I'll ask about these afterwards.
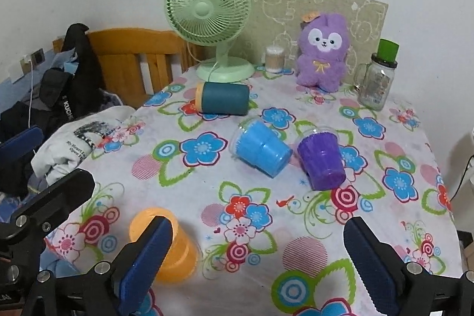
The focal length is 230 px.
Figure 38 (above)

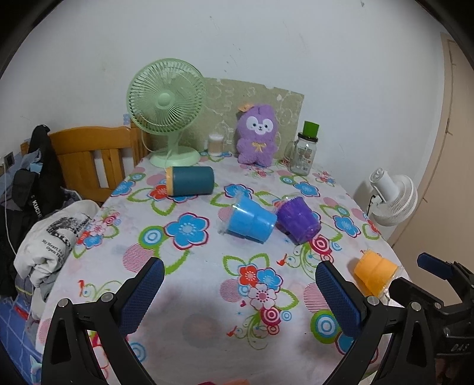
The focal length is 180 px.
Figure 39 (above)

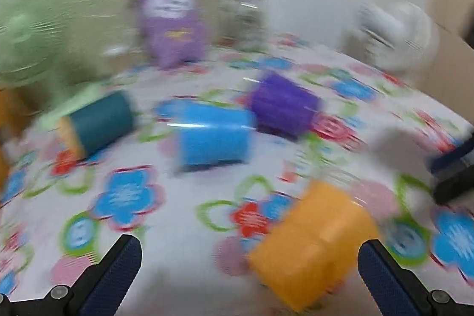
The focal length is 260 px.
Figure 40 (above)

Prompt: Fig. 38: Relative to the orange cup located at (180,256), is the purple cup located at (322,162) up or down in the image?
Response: up

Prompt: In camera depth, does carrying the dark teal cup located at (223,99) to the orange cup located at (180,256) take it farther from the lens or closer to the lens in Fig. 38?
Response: closer

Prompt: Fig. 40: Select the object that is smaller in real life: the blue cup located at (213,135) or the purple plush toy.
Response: the blue cup

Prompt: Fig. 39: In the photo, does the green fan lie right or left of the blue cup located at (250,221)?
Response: left

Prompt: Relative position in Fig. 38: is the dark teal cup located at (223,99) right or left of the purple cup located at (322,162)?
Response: left

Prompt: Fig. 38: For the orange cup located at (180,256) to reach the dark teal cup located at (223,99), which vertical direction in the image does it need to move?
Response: up

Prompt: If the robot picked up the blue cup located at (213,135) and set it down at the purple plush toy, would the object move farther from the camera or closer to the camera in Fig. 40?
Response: farther

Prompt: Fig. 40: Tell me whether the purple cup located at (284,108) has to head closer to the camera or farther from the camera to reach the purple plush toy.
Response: farther

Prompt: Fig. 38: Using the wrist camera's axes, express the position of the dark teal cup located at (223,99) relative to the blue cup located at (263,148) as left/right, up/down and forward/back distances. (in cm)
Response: 7.8 cm left / 10.5 cm up / 12.2 cm forward

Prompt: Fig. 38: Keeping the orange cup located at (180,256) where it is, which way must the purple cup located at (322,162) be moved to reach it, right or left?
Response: left

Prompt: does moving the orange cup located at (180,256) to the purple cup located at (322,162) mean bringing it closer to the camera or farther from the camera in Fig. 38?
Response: farther

